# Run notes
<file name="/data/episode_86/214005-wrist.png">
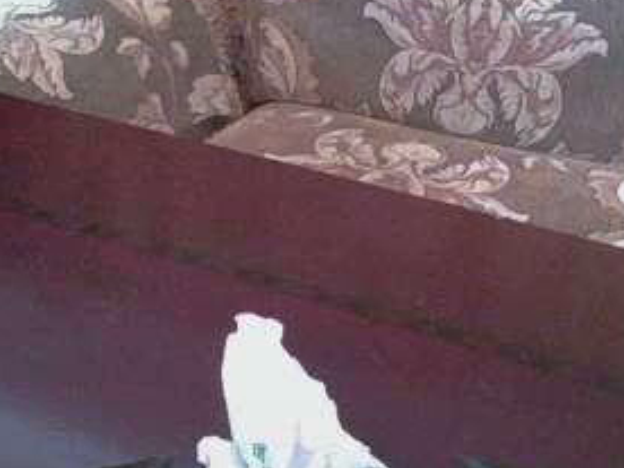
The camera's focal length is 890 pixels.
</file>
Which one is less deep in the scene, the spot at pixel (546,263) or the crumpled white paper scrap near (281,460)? the crumpled white paper scrap near (281,460)
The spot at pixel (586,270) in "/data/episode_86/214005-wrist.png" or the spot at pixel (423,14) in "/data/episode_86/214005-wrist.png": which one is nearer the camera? the spot at pixel (586,270) in "/data/episode_86/214005-wrist.png"
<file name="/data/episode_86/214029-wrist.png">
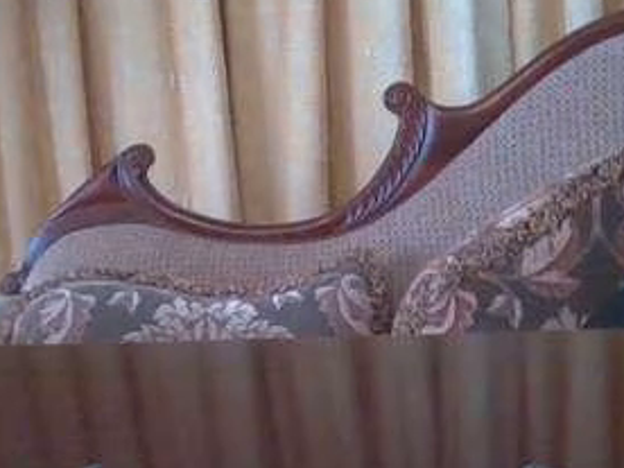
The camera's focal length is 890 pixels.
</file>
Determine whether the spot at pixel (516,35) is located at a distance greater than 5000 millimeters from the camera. no
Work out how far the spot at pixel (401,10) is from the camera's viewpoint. 2216 millimeters
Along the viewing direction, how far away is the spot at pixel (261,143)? 2381 millimeters
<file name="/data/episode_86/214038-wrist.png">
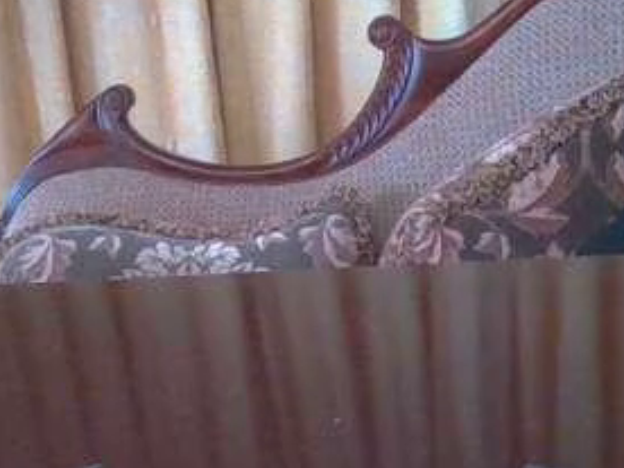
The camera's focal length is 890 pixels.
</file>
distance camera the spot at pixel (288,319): 510 millimeters
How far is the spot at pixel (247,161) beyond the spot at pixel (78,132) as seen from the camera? 542 millimeters
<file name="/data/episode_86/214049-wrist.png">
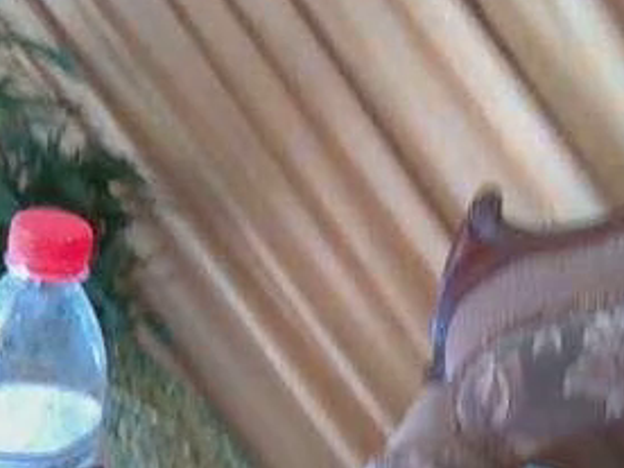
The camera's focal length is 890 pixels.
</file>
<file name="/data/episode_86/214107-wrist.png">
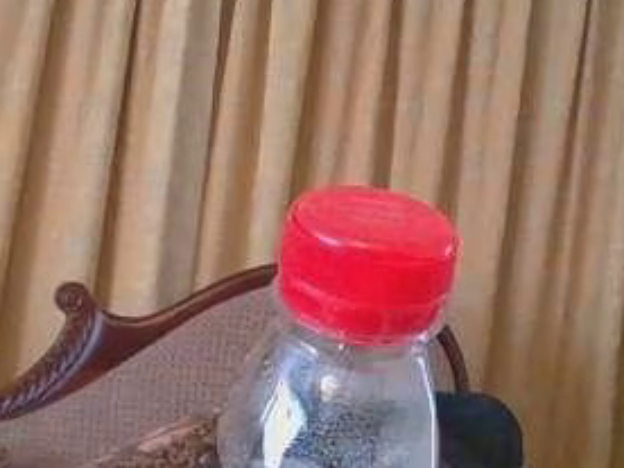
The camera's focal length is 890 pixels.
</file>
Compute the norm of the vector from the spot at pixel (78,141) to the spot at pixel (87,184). 112 millimeters
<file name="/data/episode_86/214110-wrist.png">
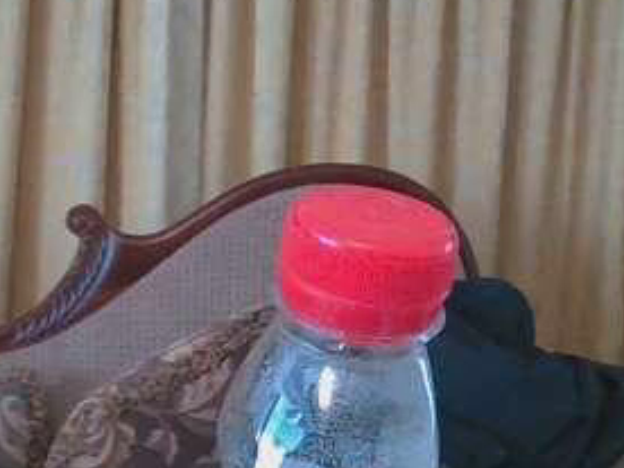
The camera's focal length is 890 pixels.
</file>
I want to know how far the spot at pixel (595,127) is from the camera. 2465 millimeters
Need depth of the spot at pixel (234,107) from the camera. 2303 millimeters
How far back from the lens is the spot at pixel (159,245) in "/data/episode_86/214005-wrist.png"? 309 millimeters
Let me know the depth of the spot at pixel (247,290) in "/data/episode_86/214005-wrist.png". 291 millimeters
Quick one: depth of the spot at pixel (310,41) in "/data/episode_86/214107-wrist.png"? 2323 millimeters
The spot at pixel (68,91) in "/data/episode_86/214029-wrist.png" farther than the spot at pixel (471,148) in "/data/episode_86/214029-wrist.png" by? 660 millimeters
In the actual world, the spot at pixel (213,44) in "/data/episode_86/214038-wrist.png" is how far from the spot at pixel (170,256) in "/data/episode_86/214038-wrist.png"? 867 millimeters
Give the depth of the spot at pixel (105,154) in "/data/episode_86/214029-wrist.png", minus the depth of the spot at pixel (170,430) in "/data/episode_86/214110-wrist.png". 971 millimeters
